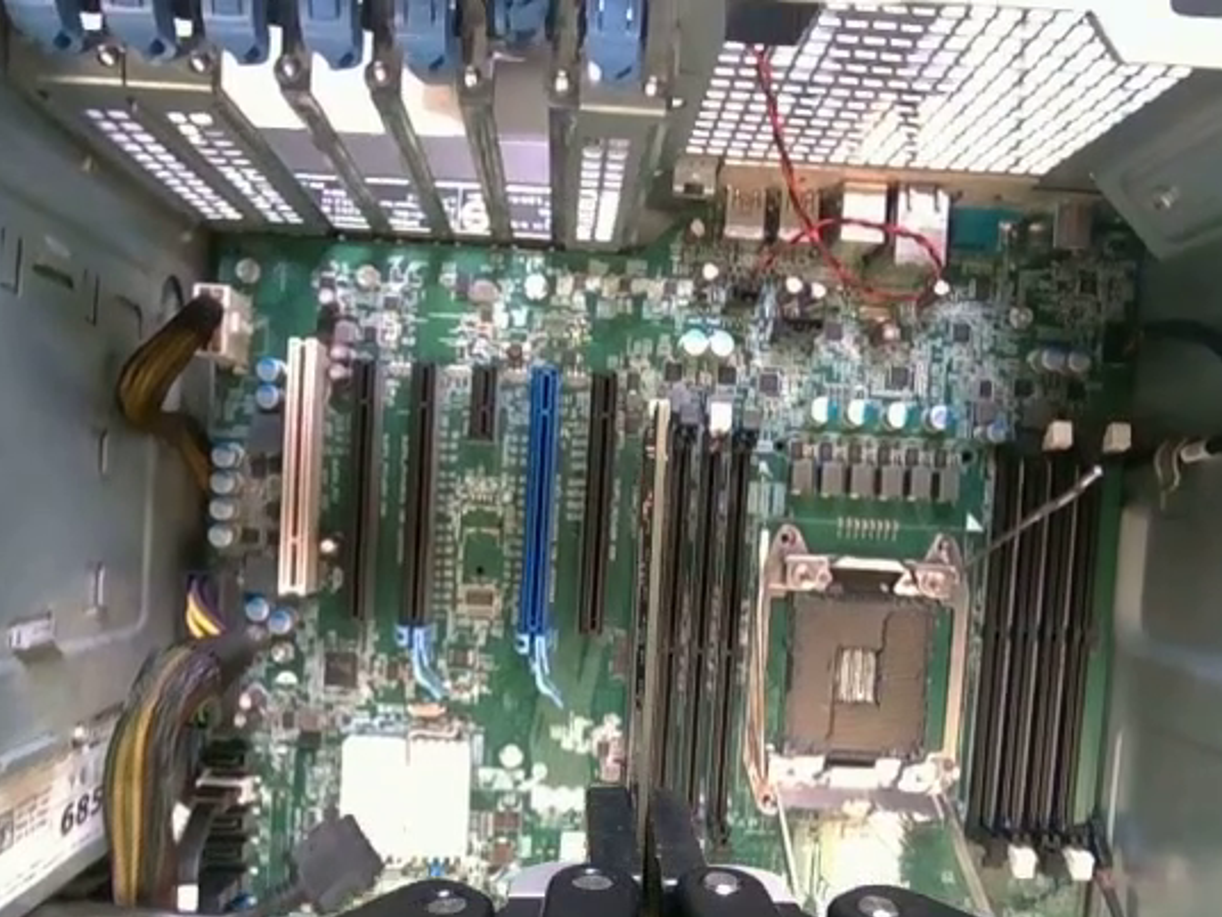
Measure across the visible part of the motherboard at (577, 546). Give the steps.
Real size ≈ 31.8 cm
Endpoints: (211, 522), (1109, 583)
Size in the image = √((1109 − 211)² + (583 − 522)²) = 900 px
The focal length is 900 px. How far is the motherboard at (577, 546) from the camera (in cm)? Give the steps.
Distance from the camera = focal length × real size ÷ size in the image = 900 × 31.8 ÷ 900 = 31.8 cm
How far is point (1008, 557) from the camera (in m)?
0.314
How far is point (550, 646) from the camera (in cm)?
31.5
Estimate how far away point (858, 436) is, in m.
0.313
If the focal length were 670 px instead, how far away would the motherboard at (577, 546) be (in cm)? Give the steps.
Distance from the camera = focal length × real size ÷ size in the image = 670 × 31.8 ÷ 900 = 23.7 cm
